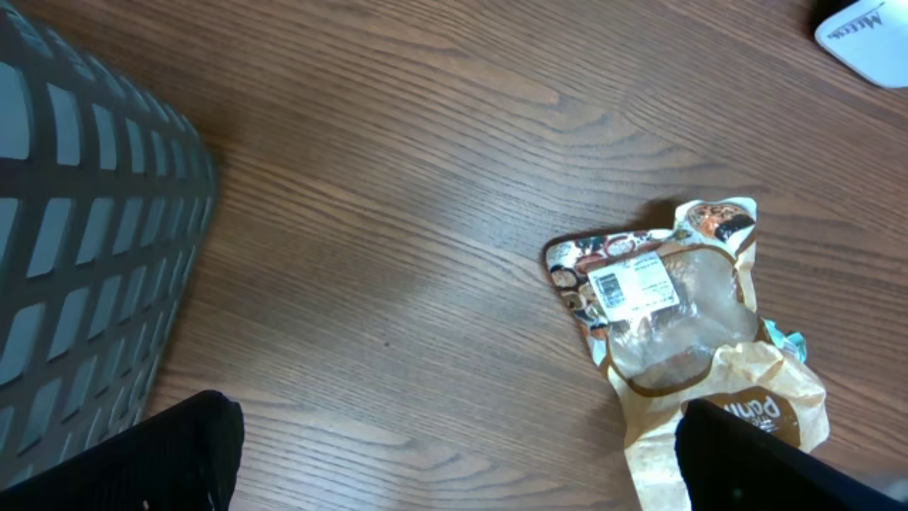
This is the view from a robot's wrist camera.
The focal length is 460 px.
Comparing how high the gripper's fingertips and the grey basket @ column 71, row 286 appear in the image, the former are lower.
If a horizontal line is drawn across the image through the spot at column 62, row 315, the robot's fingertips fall below it.
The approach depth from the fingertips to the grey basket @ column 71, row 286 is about 7cm.
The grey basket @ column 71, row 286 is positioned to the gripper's left.
